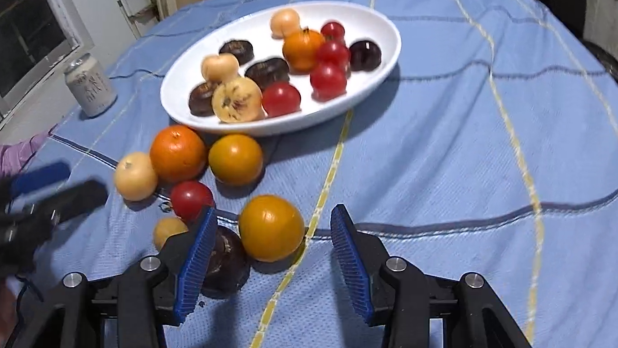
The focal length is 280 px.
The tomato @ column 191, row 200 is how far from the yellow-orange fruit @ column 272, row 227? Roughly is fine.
Approx. 7 cm
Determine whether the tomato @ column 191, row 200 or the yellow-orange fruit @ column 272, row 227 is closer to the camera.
The yellow-orange fruit
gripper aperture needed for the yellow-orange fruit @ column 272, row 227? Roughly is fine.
Approx. 4 cm
